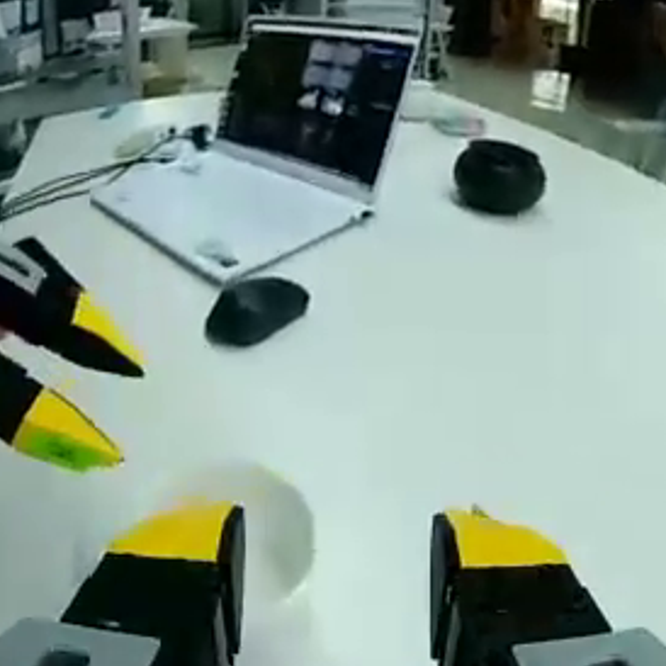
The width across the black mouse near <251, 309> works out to 55 mm.
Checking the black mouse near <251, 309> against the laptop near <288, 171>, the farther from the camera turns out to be the laptop.
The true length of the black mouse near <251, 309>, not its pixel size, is 93 mm.
